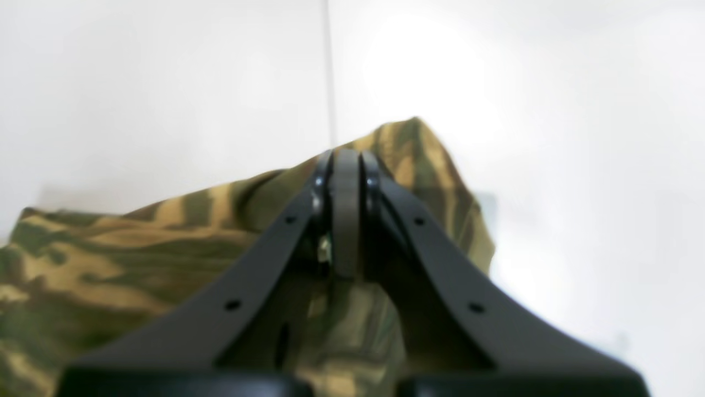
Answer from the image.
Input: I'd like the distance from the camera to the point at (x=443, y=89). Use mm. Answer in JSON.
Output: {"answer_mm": 129}
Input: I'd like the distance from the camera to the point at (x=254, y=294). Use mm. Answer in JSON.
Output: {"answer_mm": 59}
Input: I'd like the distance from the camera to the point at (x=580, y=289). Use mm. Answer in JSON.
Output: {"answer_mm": 126}
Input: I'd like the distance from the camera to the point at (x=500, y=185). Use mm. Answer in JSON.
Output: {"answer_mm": 129}
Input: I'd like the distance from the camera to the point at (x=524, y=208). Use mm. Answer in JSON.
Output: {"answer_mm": 128}
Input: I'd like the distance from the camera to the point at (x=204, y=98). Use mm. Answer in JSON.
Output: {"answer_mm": 153}
